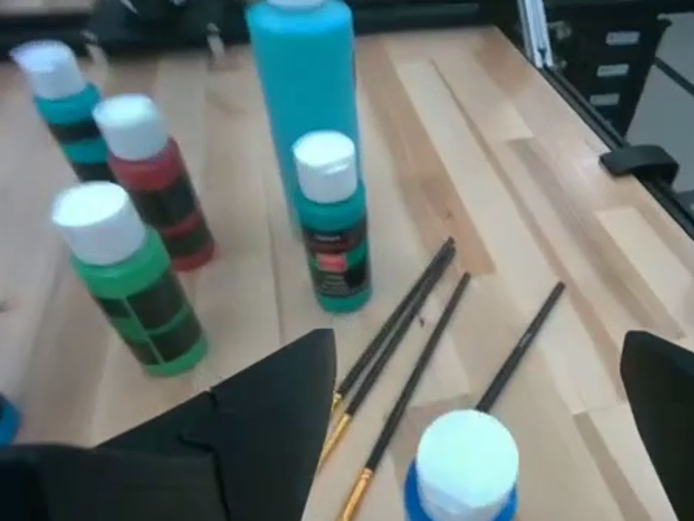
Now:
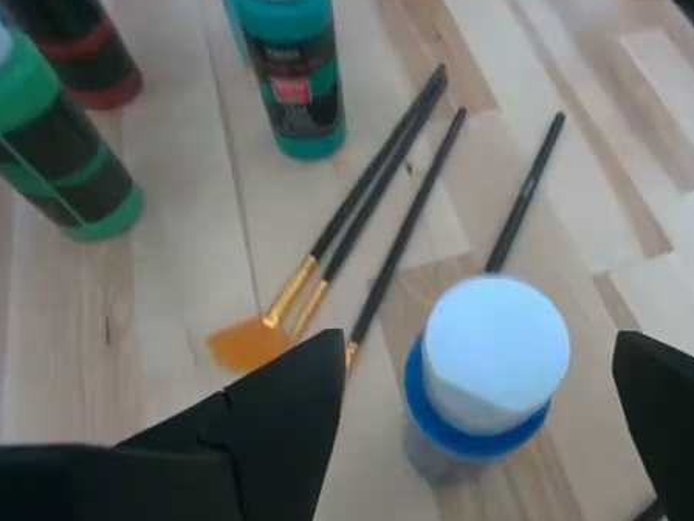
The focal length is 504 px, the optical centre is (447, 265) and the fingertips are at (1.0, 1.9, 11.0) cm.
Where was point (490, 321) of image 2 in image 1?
[465, 441]
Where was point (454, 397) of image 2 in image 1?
[438, 497]
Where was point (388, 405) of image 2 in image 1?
out of view
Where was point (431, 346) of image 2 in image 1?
[424, 459]
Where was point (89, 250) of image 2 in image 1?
[160, 383]
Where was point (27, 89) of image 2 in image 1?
[150, 265]
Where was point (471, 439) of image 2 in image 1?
out of view
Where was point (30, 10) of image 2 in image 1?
[150, 206]
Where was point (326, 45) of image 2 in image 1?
[360, 229]
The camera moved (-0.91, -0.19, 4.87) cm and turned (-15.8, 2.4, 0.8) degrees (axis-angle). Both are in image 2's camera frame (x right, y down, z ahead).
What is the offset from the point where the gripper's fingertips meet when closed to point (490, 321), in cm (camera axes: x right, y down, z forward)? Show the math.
Match in image 1: (465, 441)
Lens distortion: small
With the camera's turn undone = (465, 441) rotated by (15.8, -2.4, -0.8) degrees = (445, 295)
Disparity in x = 445 - 490 = -45 px
Pixels from centre = 445 - 447 = -2 px
Depth = (focal length × move right - pixels from centre × move ahead) / disparity = (504 × (-0.91) - (-2) × 4.87) / (-45) = (-458.64 - (-9.74)) / (-45) = -448.9 / (-45) = 10.0 cm
Right of the camera = (x - centre x) × depth / focal length = (490 - 447) × 10.0 / 504 = 0.9 cm
Down from the camera = (y - centre y) × depth / focal length = (321 - 265) × 10.0 / 504 = 1.1 cm
From the fingertips = (right, down, depth) - fingertips = (0.9, 1.1, 10.0) - (1.0, 1.9, 11.0) = (-0.1, -0.8, -1.0) cm
Would closing now pinch that exact spot? maybe
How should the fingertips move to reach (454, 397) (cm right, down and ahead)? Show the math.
Match in image 1: (438, 497)
Lens distortion: small
With the camera's turn undone = (438, 497) rotated by (15.8, -2.4, -0.8) degrees = (420, 345)
Disparity in y = 345 - 397 = -52 px
Pixels from centre = 345 - 265 = 80 px
Depth = (focal length × move down - pixels from centre × move ahead) / disparity = (504 × (-0.19) - 80 × 4.87) / (-52) = (-95.76 - 389.6) / (-52) = -485.36 / (-52) = 9.3 cm
Right of the camera = (x - centre x) × depth / focal length = (454 - 447) × 9.3 / 504 = 0.1 cm
Down from the camera = (y - centre y) × depth / focal length = (397 - 265) × 9.3 / 504 = 2.4 cm
From the fingertips = (right, down, depth) - fingertips = (0.1, 2.4, 9.3) - (1.0, 1.9, 11.0) = (-0.9, 0.5, -1.7) cm
Would closing now pinch that exact spot? yes
